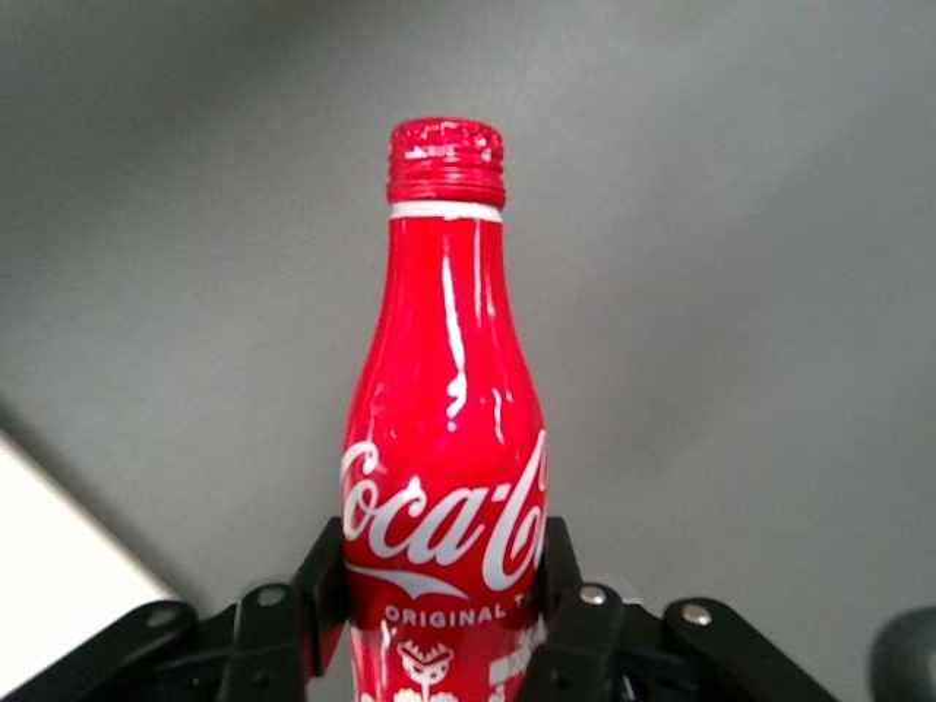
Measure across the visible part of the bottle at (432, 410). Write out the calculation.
Physical size ≈ 4.4 cm
Edge pixels: (350, 410), (540, 410)
Apparent size = 540 - 350 = 190 px
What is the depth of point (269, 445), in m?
0.334
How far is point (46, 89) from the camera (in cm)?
30.2
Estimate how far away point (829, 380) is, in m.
0.360
